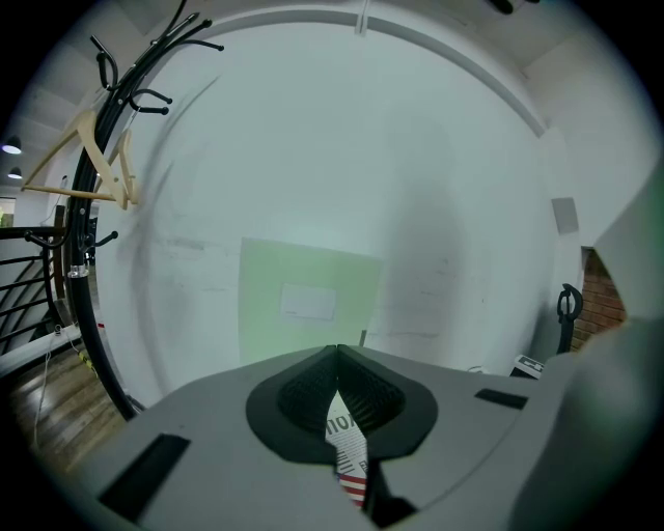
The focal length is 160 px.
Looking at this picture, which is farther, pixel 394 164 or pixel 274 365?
pixel 394 164

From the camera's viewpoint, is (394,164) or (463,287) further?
(463,287)

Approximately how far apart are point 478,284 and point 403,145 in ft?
1.504

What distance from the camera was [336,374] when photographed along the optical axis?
10.0 centimetres

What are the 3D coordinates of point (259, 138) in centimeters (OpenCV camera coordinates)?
(-17.9, -31.0, 29.5)

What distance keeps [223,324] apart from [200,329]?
0.271 ft

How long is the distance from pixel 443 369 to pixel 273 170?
1.354ft

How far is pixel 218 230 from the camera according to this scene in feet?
1.011

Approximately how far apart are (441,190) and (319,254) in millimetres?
371

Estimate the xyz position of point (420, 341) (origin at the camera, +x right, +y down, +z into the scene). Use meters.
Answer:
(0.234, 0.203, 0.369)

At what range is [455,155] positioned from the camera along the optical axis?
338 millimetres

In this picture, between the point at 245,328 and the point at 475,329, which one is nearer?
the point at 245,328

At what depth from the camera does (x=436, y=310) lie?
0.365 m

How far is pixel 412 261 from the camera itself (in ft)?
1.149

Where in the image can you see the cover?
(348, 452)

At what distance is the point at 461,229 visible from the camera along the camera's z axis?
0.358m

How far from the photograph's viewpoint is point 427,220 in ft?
1.136

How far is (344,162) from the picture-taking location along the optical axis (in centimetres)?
31.8
